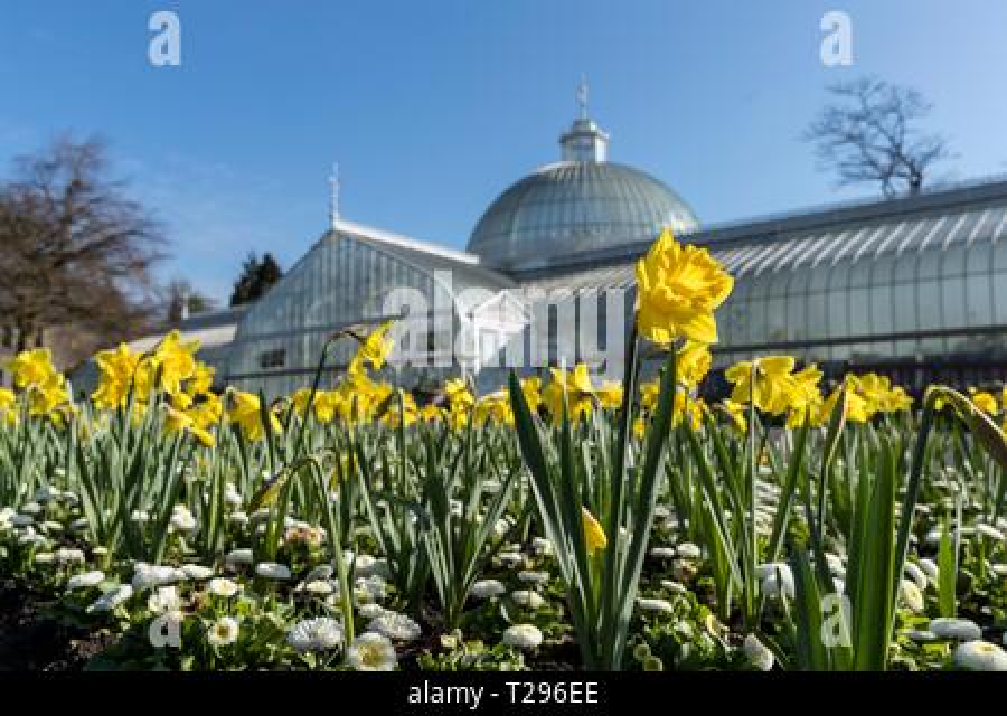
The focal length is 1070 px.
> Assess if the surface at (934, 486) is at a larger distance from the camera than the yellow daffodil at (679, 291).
yes
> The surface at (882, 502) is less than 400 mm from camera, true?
no
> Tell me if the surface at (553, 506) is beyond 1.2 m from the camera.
no
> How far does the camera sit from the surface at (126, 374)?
96.5 cm
